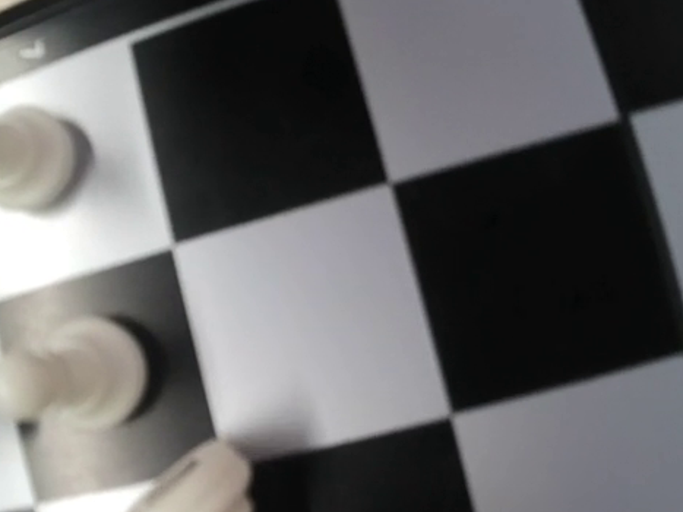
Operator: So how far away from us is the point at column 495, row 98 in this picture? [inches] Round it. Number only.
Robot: 4
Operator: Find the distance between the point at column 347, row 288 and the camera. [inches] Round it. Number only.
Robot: 4
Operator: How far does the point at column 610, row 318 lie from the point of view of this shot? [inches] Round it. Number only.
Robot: 4
